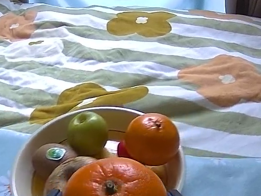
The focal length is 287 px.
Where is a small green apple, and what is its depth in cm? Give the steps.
Position in the image: (87, 131)
Opposite edges: (67, 131), (108, 137)
Span in the image = sqrt((108 - 67)**2 + (137 - 131)**2) = 41 px
Real span ~ 5.1 cm
Distance = focal length * real span / span in the image = 287 * 5.1 / 41 = 35.7 cm
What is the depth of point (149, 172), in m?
0.13
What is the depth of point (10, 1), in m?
1.44
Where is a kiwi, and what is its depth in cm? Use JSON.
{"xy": [53, 156], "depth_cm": 32.0}
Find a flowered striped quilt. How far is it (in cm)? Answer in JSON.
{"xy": [147, 56], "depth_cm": 91.4}
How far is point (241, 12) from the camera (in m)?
1.29
